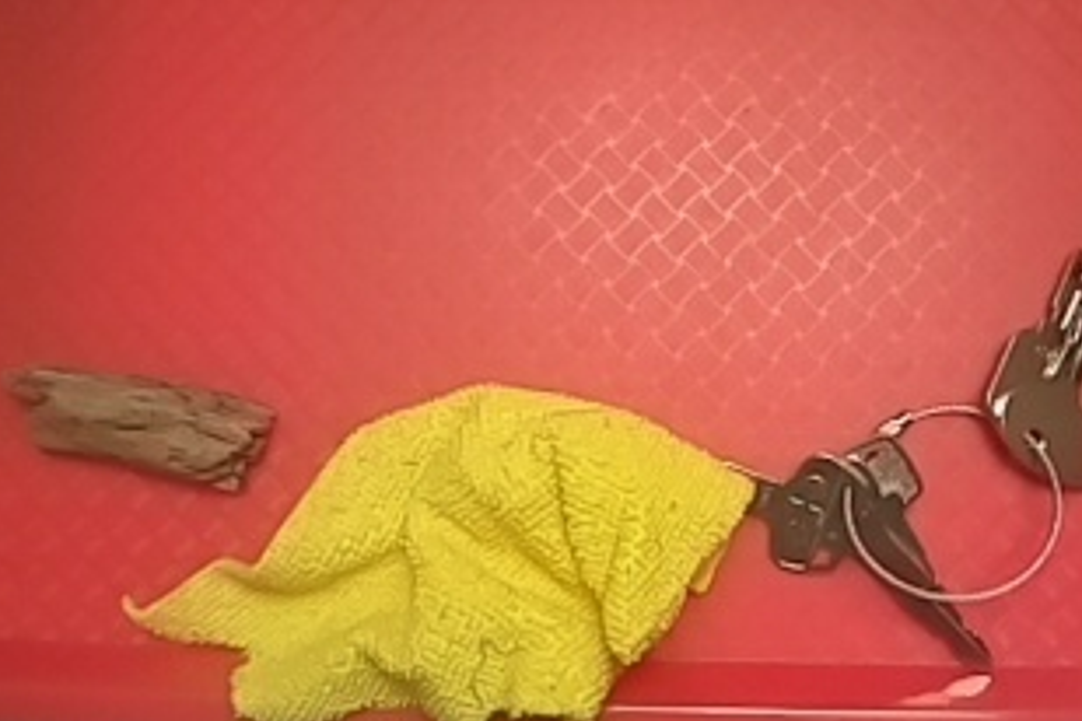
Hey, how wide's the wood chip? Roughly is fine.
approximately 1 in

Any idea how far the wood chip located at (141, 428) is from the yellow cloth located at (474, 561)? Roughly is fine.
approximately 4 in

